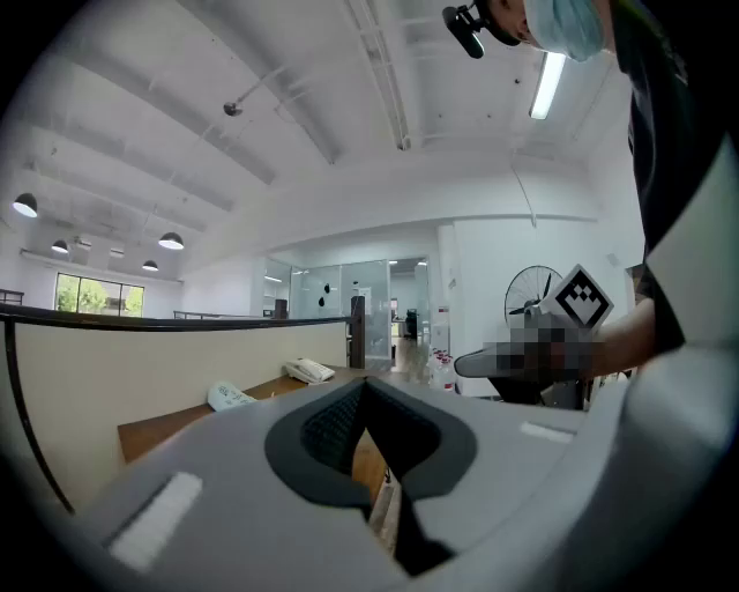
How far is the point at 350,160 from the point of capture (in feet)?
8.747

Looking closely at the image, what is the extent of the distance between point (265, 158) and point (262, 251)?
178.7 centimetres

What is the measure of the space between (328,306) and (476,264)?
12.254 ft

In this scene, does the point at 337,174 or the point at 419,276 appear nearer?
the point at 337,174

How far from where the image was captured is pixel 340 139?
7.445ft

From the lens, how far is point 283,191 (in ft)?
9.975

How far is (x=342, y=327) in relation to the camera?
1.543m

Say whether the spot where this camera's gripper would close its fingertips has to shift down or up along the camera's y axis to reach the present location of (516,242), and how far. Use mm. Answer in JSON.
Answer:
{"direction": "up", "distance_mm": 687}

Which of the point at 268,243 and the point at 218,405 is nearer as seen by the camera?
the point at 218,405

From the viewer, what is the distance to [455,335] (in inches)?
92.73

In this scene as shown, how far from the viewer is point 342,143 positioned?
7.750ft

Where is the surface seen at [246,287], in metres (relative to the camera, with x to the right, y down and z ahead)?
(-2.458, -0.138, 3.162)

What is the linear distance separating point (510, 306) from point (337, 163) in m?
3.415

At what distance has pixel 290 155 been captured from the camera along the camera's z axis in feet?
8.210

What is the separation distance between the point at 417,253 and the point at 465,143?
2.583m

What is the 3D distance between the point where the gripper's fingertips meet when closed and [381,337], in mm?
4222

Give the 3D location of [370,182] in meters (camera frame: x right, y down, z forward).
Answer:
(0.059, -1.755, 2.449)

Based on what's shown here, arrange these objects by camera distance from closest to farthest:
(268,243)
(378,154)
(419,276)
1. (378,154)
2. (268,243)
3. (419,276)

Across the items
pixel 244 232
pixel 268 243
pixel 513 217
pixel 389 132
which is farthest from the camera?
pixel 244 232

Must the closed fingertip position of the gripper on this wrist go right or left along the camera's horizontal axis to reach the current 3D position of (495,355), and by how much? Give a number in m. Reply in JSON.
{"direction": "right", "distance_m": 0.133}

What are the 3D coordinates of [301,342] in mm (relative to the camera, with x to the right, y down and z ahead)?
(-384, 292, 983)

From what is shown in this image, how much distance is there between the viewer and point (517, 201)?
1.698m

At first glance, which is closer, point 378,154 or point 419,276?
point 378,154

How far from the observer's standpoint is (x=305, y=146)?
2.343 metres

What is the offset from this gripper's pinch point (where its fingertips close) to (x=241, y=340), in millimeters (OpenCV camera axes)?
(-514, 136, 498)

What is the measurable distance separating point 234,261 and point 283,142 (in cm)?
263.8

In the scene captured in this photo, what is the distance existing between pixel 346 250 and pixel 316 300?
163.0cm
